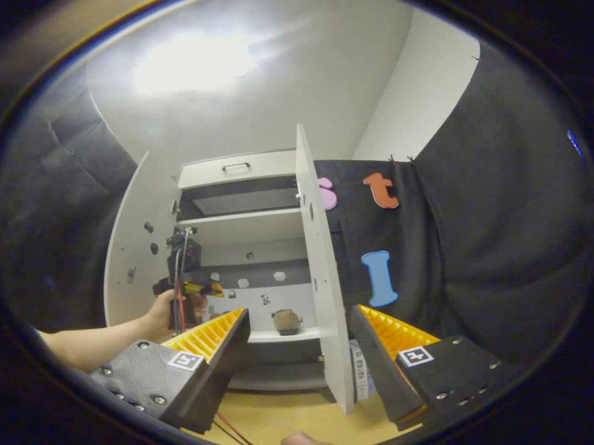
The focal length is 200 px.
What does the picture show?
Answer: A fisheye view past two black and yellow gripper jaws shows an open white cabinet, a person's arm holding a device, and colorful letters on a black curtain.
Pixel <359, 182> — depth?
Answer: That's 116.9 centimetres.
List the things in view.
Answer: White cabinet, colorful letters, black curtains, gripper jaws, a person's arm, a brownish object
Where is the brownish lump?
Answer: It is on a shelf inside the open white cabinet.
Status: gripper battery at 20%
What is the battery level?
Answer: 20%
